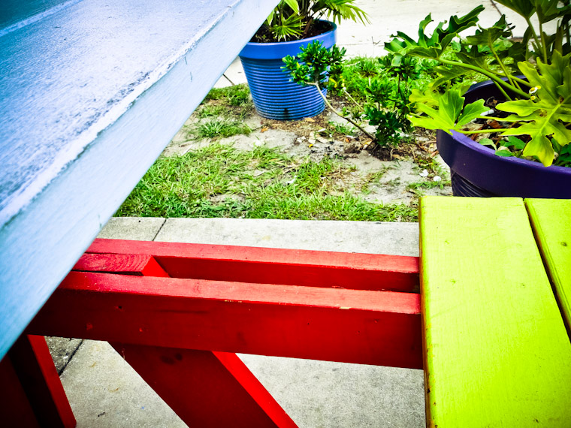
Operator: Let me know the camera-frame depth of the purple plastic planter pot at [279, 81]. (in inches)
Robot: Around 85.1in
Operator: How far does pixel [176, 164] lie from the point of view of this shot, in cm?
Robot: Around 208.8cm
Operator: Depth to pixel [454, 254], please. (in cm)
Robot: Around 67.0cm
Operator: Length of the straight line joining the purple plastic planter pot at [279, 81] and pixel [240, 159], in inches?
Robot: Around 15.2in
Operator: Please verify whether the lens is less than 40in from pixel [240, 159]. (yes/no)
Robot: No
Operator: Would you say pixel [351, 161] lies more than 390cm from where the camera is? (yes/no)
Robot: No
